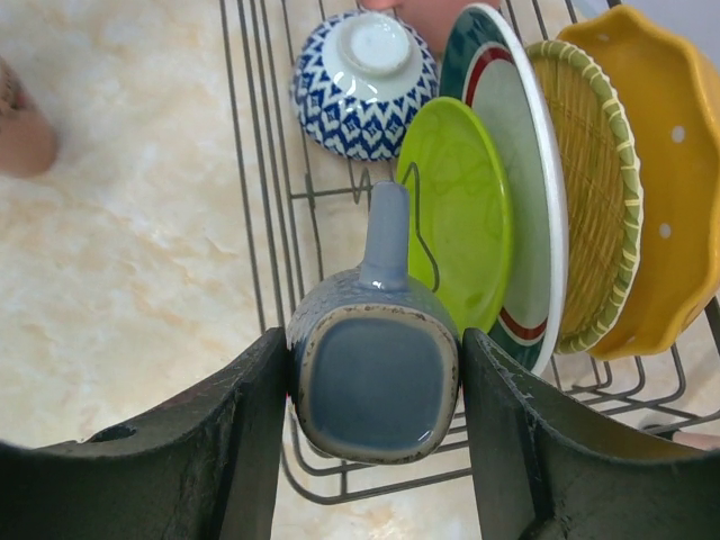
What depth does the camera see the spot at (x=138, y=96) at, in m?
Relative to the camera, the spot at (x=138, y=96) sits at a depth of 0.389 meters.

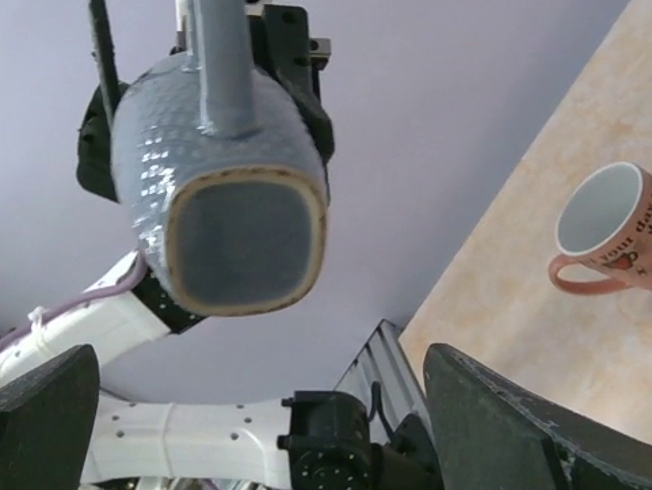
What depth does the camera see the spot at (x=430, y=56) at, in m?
Relative to the camera, the spot at (x=430, y=56) sits at a depth of 0.723 meters.

